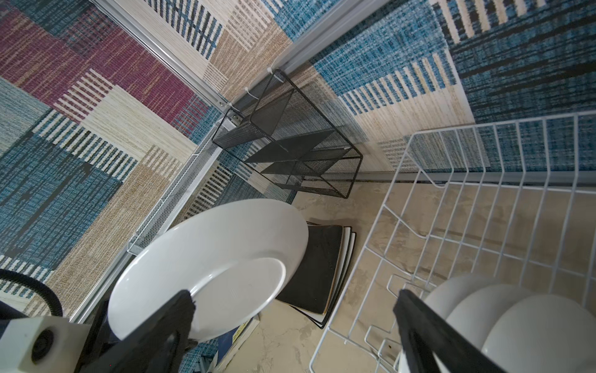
how far sideways is the white plate at <230, 255> from the tool tip
(in inches) Answer in a sentence.
=> The left/right gap between the gripper fingers and the white plate at <230, 255> measures 2.0 in left.
How far forward until the jaws are level with the white plate at <230, 255>? (in inches) Answer in a sentence.
=> The axial distance from the jaws to the white plate at <230, 255> is 2.7 in.
